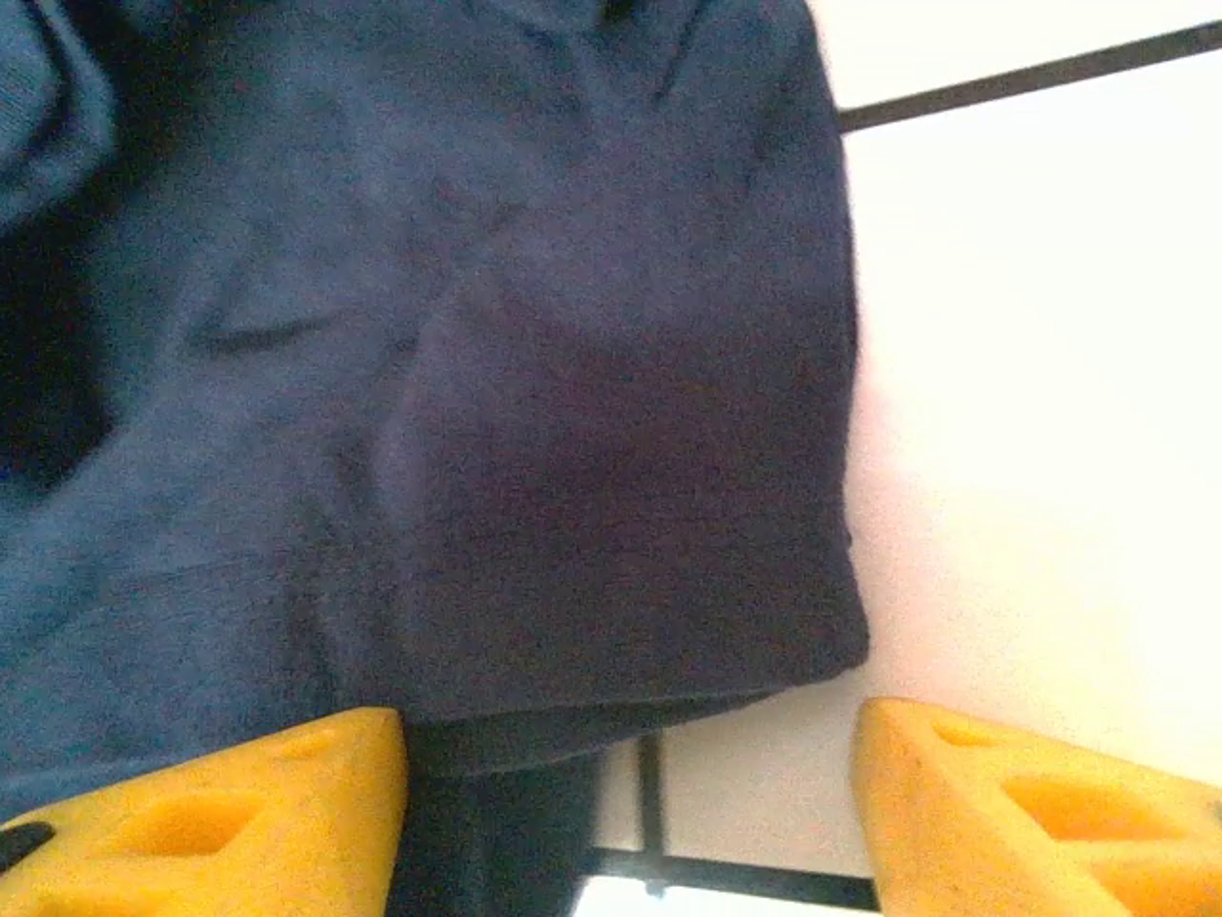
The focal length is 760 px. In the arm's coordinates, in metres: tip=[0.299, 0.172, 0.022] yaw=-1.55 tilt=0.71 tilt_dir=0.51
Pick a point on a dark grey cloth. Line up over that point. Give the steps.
Dark grey cloth: at (478, 285)
Spot straight below the gripper: (629, 743)
Gap right in the picture ~ -0.022 m
Gap up in the picture ~ 0.063 m
Picture right, in the arm's axes = (cos(yaw), sin(yaw)) = (cos(-1.55), sin(-1.55)) = (0.021, -1.000)
Picture up, in the arm's axes = (-sin(yaw), cos(yaw)) = (1.000, 0.021)
Move = gap right * picture right + gap up * picture up = -0.022 * (0.021, -1.000) + 0.063 * (1.000, 0.021) = (0.063, 0.023) m
Target = tip + move = (0.299, 0.172) + (0.063, 0.023) = (0.362, 0.195) m
Distance to move = sqrt(0.063**2 + 0.023**2) = 0.067 m
Lined up to begin with (within 0.02 m)? 0.067 >= 0.02, so no
